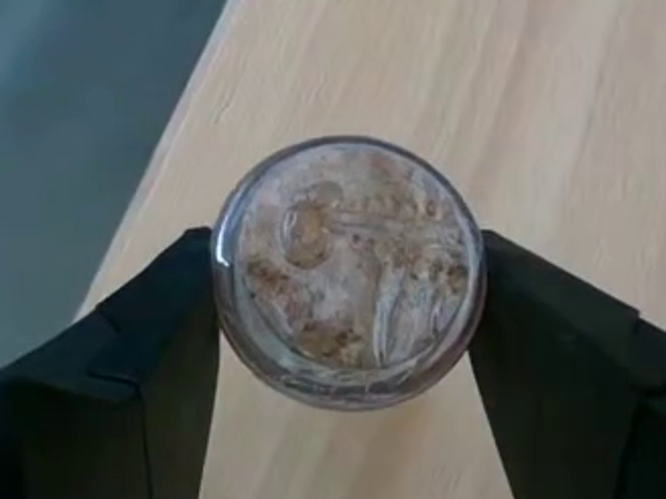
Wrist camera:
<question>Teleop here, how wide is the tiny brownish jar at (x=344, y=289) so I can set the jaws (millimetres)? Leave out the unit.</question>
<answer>38</answer>
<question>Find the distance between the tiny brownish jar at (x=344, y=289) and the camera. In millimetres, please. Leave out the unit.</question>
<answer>88</answer>
